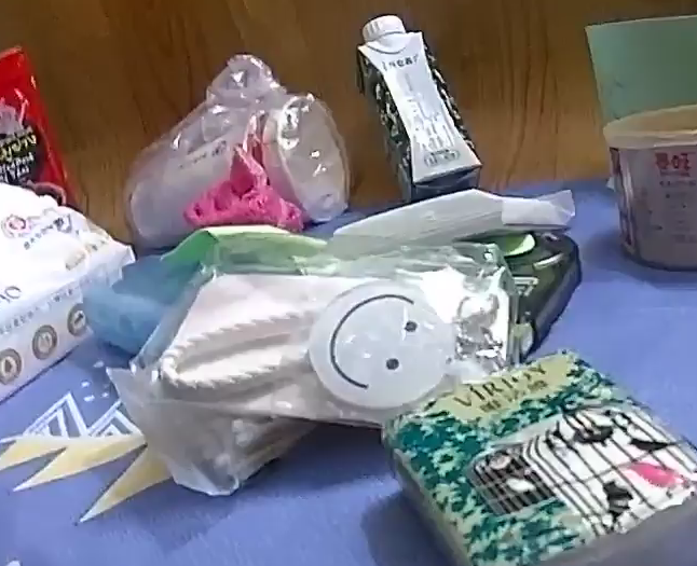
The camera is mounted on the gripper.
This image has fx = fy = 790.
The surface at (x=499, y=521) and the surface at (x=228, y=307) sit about 14 centimetres from each other.
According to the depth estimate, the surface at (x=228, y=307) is 26 centimetres from the camera.
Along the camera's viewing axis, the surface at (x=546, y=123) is 52 centimetres out.
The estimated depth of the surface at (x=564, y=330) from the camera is 27 centimetres.
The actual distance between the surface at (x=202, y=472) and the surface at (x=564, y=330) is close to 13 centimetres.
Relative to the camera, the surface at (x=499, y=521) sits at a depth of 14 centimetres.
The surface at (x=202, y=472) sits 23 centimetres from the camera.
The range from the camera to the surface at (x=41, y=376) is 38 centimetres.
